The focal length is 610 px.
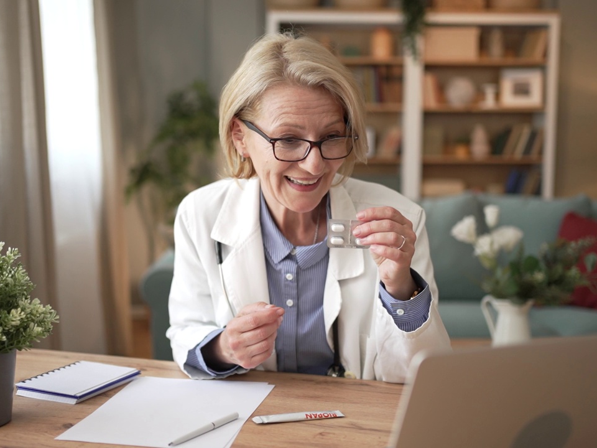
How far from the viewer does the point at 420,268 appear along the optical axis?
1.31 m

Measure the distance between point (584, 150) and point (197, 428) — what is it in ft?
15.7

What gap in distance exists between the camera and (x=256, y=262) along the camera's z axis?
1.36 meters

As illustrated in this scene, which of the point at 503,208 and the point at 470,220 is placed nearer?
the point at 470,220

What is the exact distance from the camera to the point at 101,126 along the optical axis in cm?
353

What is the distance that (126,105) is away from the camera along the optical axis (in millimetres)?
4683

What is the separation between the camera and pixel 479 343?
2519 mm

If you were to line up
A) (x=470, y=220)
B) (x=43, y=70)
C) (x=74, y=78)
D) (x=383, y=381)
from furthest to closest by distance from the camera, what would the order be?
(x=74, y=78) → (x=43, y=70) → (x=470, y=220) → (x=383, y=381)

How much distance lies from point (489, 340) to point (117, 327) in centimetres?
215

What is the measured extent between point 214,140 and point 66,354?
340 cm

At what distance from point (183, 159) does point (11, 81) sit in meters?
2.15

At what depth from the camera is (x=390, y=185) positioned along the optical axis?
16.3 feet

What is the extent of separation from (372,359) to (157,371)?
17.9 inches

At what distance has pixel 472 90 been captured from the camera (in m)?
4.73

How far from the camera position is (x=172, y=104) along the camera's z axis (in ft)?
15.0

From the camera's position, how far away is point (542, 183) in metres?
4.74

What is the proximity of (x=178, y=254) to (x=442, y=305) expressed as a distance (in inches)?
75.2

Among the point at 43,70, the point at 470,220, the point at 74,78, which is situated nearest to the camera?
the point at 470,220

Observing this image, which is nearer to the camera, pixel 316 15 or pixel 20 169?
pixel 20 169

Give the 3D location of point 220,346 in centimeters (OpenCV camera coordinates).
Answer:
(-14, 23, 112)

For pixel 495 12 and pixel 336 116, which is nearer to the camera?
pixel 336 116

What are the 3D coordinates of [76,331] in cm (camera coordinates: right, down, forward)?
(-116, 56, 317)

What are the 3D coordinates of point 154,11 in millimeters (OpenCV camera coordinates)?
(-1119, -1650, 4740)
